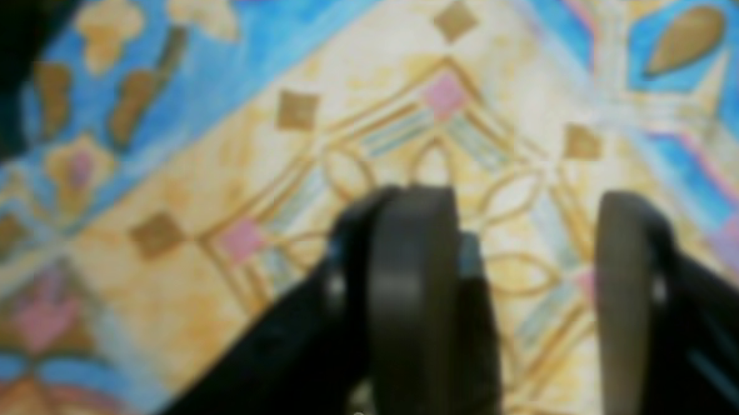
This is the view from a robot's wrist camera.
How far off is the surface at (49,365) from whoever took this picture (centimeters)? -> 13.1 centimeters.
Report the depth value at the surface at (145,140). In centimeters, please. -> 13.9 centimeters.
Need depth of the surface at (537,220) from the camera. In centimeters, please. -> 12.1 centimeters.
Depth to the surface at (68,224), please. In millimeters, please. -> 138 millimeters.
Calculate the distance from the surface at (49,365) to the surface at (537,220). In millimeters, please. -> 89 millimeters.
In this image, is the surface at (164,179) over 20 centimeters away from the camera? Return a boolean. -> False
